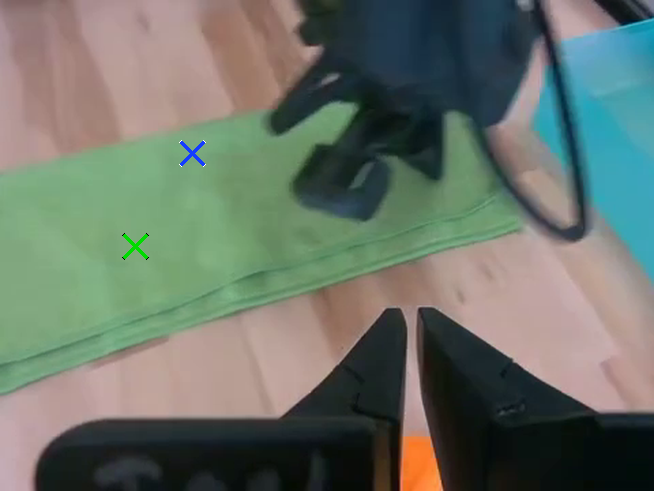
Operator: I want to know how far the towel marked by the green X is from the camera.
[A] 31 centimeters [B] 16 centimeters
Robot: [A] 31 centimeters
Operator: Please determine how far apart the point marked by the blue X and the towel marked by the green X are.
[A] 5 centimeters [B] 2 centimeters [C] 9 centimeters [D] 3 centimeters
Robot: [C] 9 centimeters
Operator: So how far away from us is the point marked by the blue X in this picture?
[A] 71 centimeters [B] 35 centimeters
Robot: [B] 35 centimeters
